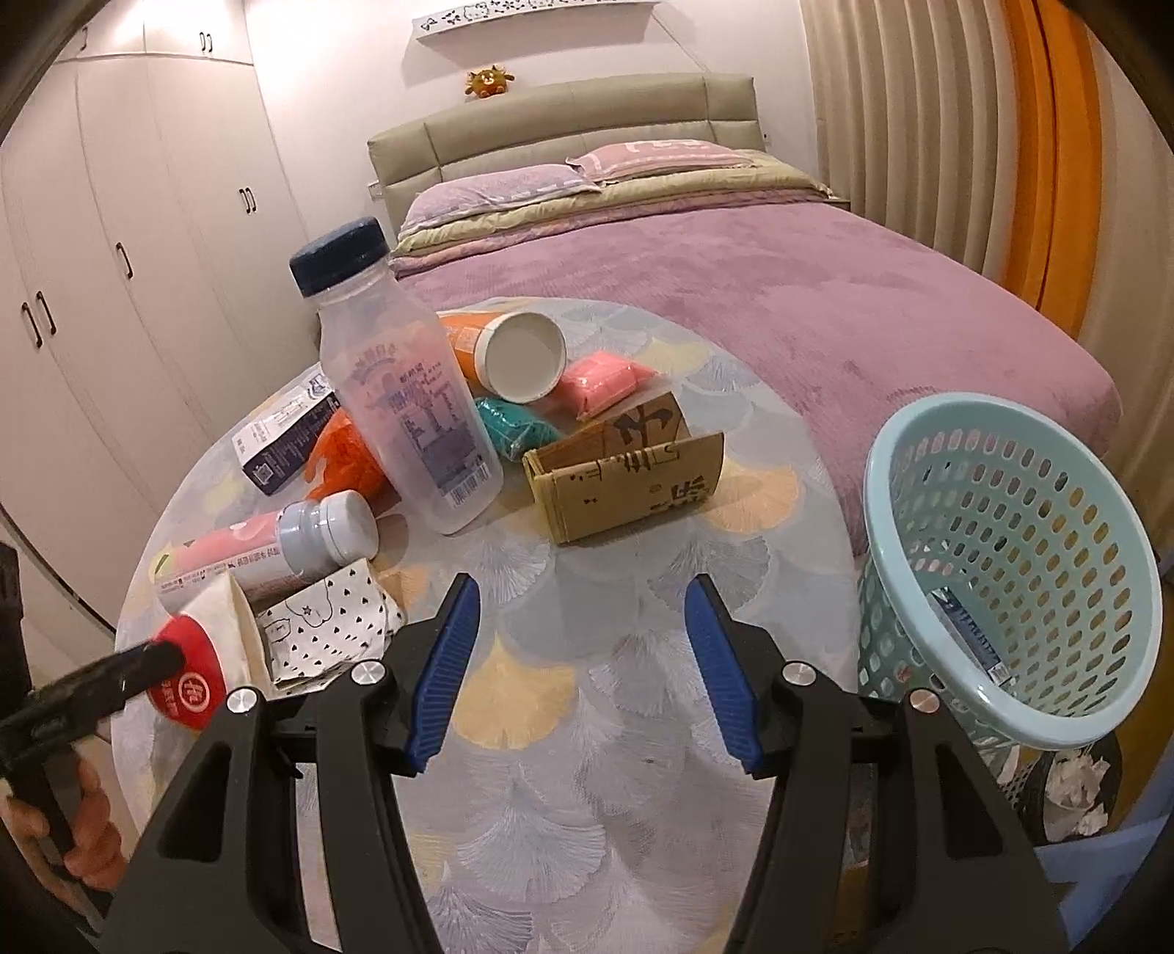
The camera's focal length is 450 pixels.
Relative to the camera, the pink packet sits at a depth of 10.6 in.
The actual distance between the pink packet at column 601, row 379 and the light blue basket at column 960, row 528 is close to 14.0 in.
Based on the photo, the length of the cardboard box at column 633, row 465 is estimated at 3.2 in.
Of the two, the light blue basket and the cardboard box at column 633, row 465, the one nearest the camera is the cardboard box.
